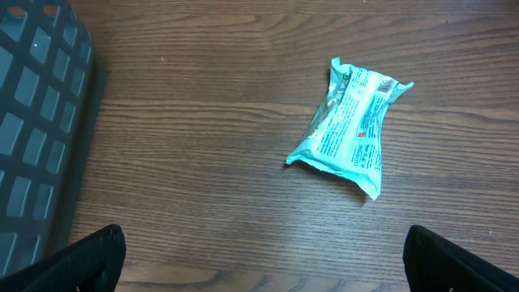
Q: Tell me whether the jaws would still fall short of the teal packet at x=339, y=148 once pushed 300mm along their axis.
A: No
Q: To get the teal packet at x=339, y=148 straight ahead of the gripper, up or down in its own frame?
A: Down
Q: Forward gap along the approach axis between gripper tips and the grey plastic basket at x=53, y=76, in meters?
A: 0.136m
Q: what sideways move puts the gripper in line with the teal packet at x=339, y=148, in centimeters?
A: Right: 6.6cm
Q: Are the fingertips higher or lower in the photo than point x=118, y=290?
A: Higher
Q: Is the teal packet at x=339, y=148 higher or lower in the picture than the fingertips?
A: Higher
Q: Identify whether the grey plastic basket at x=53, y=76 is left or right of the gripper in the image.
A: Left
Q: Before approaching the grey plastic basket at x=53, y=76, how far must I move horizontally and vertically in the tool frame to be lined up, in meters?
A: Left: 0.162m, up: 0.032m
